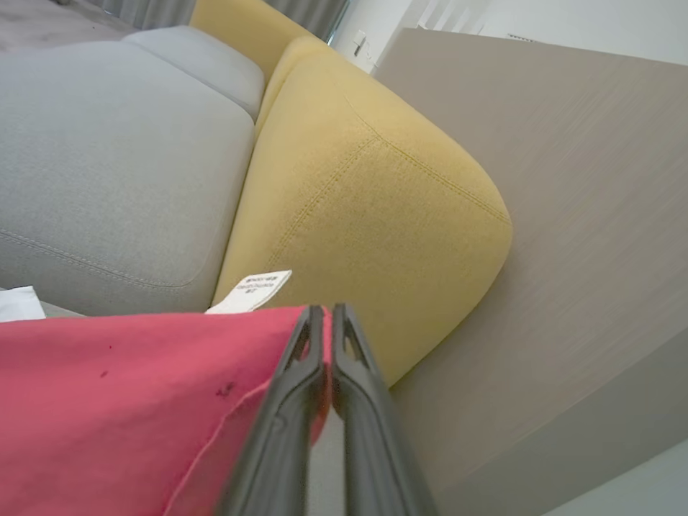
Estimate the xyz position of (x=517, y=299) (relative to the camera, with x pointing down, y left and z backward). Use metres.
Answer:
(0.056, -0.231, -0.482)

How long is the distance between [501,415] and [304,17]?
3.528m

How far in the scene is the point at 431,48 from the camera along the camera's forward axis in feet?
3.685

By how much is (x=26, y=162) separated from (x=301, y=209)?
1.332 feet

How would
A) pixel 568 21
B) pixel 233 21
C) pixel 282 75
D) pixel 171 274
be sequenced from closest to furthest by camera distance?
1. pixel 171 274
2. pixel 568 21
3. pixel 282 75
4. pixel 233 21

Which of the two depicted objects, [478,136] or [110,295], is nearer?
[110,295]

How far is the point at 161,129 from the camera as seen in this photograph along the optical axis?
780 mm

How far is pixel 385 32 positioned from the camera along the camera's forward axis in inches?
64.16

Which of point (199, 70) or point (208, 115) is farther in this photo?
point (199, 70)

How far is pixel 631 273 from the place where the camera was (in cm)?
37.8

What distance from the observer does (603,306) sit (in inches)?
15.23

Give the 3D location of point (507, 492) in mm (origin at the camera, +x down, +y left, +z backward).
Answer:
(293, -204, -426)

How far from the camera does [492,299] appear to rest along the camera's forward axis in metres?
0.517

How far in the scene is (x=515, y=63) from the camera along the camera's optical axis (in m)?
0.714

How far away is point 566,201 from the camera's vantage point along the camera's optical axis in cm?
48.4

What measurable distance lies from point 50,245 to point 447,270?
0.497m

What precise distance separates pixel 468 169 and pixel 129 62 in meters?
1.065

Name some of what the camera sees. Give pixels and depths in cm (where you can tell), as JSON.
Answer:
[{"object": "white label", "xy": [250, 291]}, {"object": "brown panel", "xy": [617, 214], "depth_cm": 41.8}]
